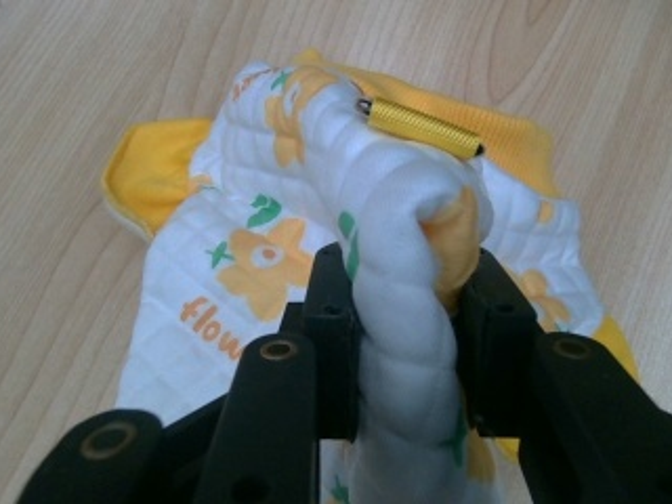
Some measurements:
Could you tell me how far apart point 603,131 and point 658,236 really are? Report lengths in cm.
Point 658,236 lies at a distance from point 603,131 of about 4.6 centimetres.
How distant is point 278,253 from point 435,72? Report lengths in cm.
distance from point 435,72 to point 278,253 is roughly 11.5 centimetres
Camera-wise, point 278,253 or point 603,131, which is closer?
Comparing point 278,253 and point 603,131, the smaller distance from the camera belongs to point 278,253.
Camera-to-point 185,108 range? Report lengths in cm.
The range from the camera to point 185,108 is 18.9 centimetres.
Can you measure point 101,97 to point 185,108? Report lengths in cm.
Point 101,97 and point 185,108 are 3.6 centimetres apart.
